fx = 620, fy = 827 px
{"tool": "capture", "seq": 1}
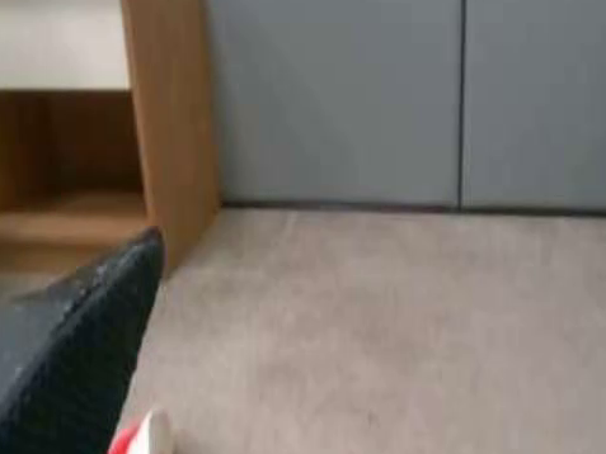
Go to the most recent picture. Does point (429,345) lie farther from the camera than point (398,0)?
no

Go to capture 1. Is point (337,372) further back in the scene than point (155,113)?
no

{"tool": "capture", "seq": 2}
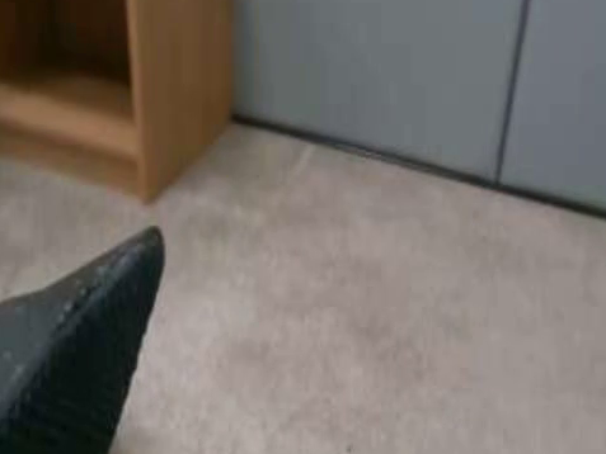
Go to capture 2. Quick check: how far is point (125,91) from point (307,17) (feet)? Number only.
1.2

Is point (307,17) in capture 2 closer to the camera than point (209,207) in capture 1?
yes

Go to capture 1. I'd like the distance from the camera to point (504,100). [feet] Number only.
4.2

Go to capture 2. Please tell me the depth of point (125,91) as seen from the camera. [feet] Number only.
4.1

